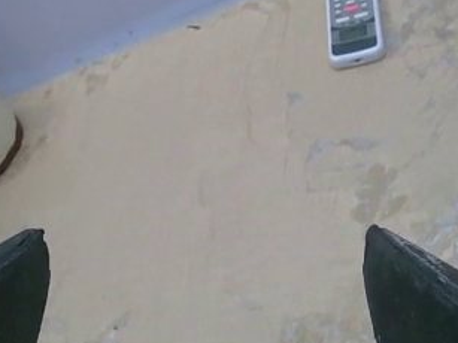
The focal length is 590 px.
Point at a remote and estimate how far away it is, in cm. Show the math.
Position in the image: (354, 27)
Edges: (328, 18), (377, 12)
Apparent span = √((377 − 328)² + (18 − 12)²) = 49 px
True span ≈ 4.9 cm
Distance = focal length × true span ÷ apparent span = 590 × 4.9 ÷ 49 = 59.0 cm
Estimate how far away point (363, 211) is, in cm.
50.0
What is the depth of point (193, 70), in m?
0.68
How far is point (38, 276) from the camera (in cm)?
14.2
